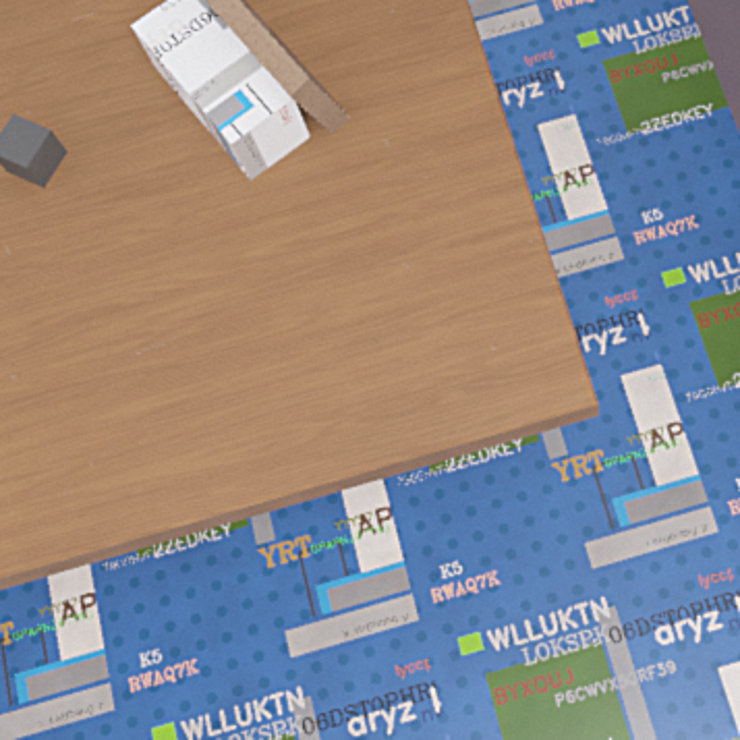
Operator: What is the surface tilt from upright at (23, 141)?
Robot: 90°
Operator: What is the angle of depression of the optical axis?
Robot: 69°
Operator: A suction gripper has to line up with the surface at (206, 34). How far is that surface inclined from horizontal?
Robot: 0°
